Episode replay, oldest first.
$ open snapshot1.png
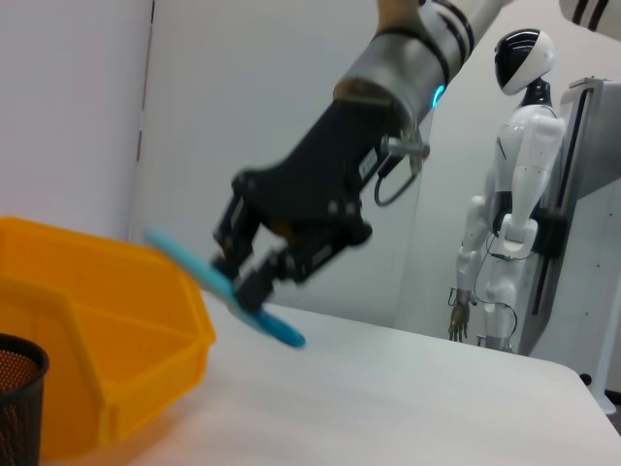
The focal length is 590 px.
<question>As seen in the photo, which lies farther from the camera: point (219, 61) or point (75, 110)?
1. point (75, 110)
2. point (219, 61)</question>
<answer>2</answer>
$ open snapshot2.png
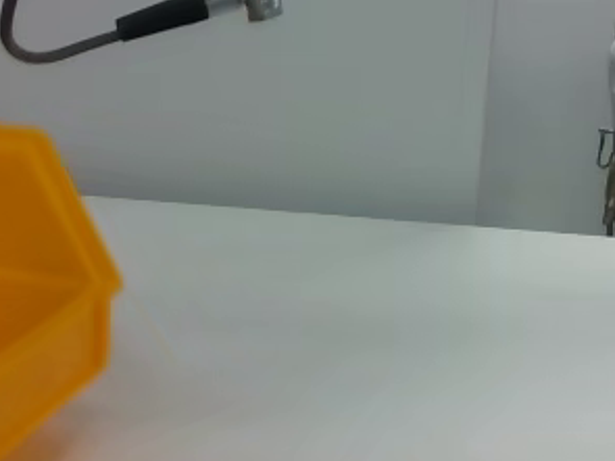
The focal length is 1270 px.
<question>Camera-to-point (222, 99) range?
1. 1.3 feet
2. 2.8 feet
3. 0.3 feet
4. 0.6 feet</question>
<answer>2</answer>
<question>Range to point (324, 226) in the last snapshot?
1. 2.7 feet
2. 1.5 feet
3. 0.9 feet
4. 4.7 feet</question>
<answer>1</answer>
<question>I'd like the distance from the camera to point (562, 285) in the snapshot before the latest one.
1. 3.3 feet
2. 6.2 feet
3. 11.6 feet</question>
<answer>2</answer>
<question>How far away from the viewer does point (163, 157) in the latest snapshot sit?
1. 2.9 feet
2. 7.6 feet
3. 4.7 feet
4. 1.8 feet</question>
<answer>1</answer>
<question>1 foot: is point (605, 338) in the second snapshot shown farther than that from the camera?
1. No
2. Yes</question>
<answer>2</answer>
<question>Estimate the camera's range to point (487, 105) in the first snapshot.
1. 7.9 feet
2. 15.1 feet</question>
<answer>1</answer>
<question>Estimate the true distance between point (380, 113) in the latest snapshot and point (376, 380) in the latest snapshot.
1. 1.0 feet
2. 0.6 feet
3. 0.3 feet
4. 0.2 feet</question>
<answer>1</answer>
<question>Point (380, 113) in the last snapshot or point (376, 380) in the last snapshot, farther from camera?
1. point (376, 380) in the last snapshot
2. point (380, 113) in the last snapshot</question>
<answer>2</answer>
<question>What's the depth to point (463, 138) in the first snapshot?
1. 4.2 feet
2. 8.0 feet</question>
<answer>2</answer>
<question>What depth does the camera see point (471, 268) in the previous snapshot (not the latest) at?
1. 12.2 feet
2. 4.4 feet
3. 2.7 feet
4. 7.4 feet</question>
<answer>4</answer>
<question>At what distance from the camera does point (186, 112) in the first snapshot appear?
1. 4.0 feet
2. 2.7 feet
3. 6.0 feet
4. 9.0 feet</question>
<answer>2</answer>
